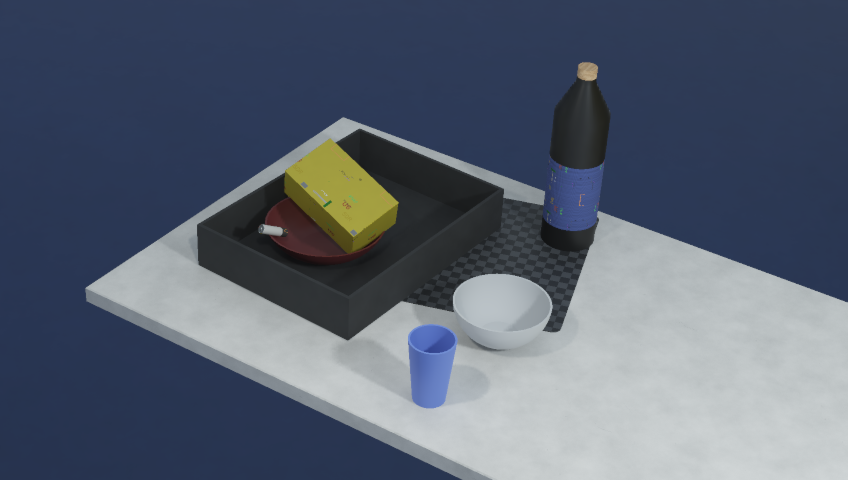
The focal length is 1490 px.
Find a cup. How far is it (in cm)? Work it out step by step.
Pixel: (431, 363)
Edge pixels: (419, 405), (435, 324)
Span in the image = sqrt((435 - 419)^2 + (405 - 324)^2) = 83 px
Physical span ≈ 11.5 cm
Distance from the camera = focal length * physical span / span in the image = 1490 * 11.5 / 83 = 206.4 cm
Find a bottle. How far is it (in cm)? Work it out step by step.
Pixel: (576, 164)
Edge pixels: (549, 153), (604, 159)
Span in the image = sqrt((604 - 549)^2 + (159 - 153)^2) = 55 px
Physical span ≈ 8.6 cm
Distance from the camera = focal length * physical span / span in the image = 1490 * 8.6 / 55 = 233.0 cm
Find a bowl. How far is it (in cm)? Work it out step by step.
Pixel: (501, 310)
Edge pixels: (455, 312), (550, 312)
Span in the image = 550 - 455 = 95 px
Physical span ≈ 14.0 cm
Distance from the camera = focal length * physical span / span in the image = 1490 * 14.0 / 95 = 219.6 cm
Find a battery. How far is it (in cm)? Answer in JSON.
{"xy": [273, 230], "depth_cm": 231.7}
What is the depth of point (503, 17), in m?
5.331
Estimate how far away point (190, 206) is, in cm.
419.5
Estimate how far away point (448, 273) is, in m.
2.346
